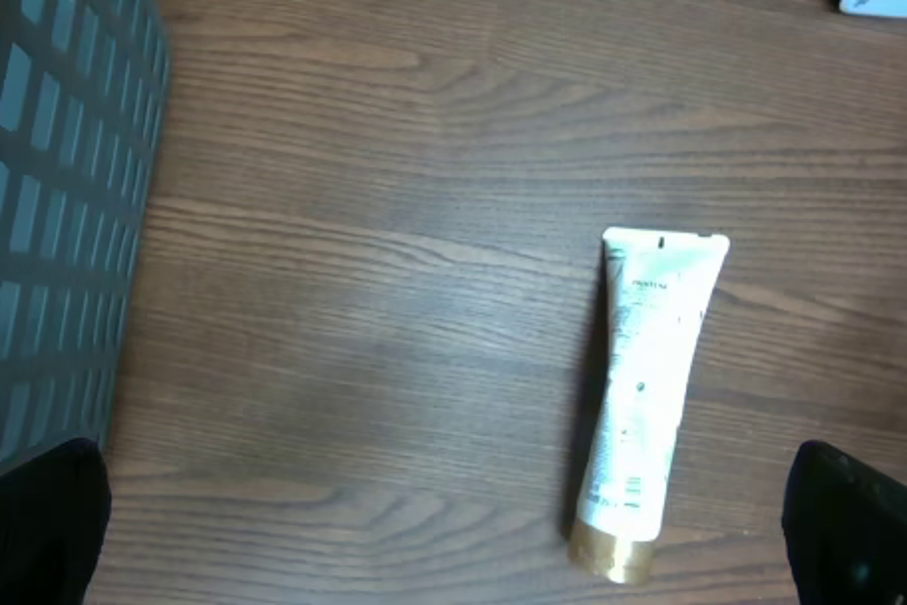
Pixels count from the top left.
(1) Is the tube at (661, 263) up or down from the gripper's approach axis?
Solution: Down.
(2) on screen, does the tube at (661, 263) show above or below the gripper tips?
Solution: Above.
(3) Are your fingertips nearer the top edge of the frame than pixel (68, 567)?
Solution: Yes.
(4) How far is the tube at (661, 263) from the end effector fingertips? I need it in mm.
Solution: 336 mm.
